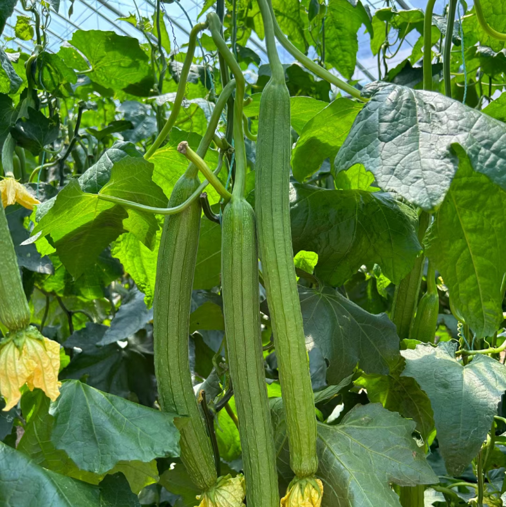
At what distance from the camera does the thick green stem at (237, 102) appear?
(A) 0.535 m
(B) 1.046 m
(B)
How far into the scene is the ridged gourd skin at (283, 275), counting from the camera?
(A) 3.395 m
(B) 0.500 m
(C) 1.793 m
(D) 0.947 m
(D)
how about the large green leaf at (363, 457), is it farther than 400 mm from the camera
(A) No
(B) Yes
(B)
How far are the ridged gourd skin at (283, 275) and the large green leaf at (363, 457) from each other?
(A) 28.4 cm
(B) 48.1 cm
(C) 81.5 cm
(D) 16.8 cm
(A)
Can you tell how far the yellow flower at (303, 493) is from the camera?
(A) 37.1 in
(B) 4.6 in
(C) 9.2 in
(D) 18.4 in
(A)
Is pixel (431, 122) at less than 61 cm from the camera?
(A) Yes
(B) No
(B)
